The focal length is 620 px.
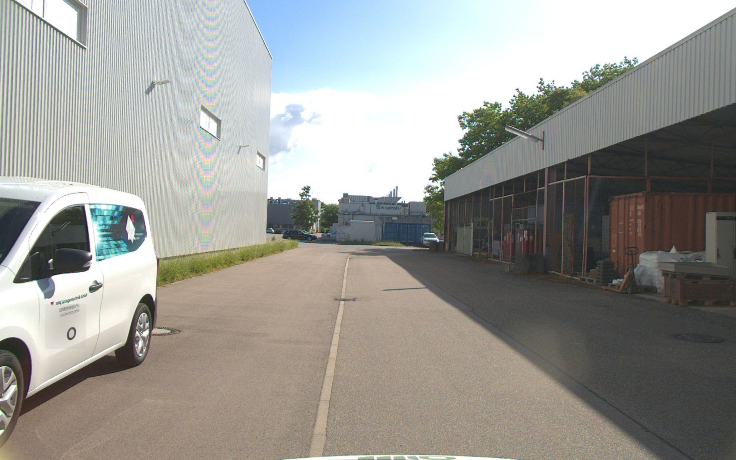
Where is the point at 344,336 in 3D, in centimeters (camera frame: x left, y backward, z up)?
(45, -935, -159)

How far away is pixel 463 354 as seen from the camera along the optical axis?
7.75 metres

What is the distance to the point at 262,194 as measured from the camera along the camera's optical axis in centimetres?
4665

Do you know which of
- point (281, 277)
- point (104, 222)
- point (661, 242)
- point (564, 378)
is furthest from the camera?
point (281, 277)

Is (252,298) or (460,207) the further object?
(460,207)

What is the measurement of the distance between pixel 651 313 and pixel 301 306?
6.88 metres

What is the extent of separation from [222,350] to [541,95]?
58.6m

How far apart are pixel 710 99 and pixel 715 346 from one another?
641cm

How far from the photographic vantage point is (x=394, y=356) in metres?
7.75

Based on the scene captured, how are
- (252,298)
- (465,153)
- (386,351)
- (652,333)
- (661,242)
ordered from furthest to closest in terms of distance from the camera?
(465,153) > (661,242) > (252,298) > (652,333) > (386,351)

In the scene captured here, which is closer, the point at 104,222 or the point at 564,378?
the point at 104,222

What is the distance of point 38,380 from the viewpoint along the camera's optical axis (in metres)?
4.41

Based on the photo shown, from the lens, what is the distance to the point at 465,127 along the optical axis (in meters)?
60.4

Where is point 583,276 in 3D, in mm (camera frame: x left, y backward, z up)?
(-6636, -19579, -1532)

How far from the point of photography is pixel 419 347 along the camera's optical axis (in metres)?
8.33

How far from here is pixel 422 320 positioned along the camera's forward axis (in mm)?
10853

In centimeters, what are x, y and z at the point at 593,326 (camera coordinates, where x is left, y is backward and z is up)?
(-355, -1001, -154)

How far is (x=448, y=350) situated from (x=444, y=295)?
7.11 m

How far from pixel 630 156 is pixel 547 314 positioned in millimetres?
20662

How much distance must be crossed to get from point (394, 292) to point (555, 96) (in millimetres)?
41780

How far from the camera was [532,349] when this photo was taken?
8.05 meters

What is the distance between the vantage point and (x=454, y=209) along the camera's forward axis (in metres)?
47.3

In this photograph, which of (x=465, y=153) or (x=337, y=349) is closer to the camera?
(x=337, y=349)
